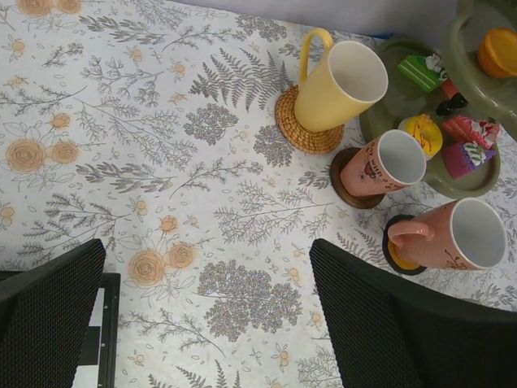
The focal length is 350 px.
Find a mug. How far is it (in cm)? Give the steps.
Position in the image: (345, 95)
Edge pixels: (337, 125), (348, 41)
Size in the image = √((348 - 337)² + (125 - 41)²) = 85 px
Actual size ≈ 9.8 cm
Depth = focal length × actual size / size in the image = 350 × 9.8 / 85 = 40.4 cm
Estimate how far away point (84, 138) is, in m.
0.405
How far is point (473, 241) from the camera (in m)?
0.410
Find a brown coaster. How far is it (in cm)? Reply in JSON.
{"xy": [314, 142], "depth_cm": 48.2}
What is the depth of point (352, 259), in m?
0.115
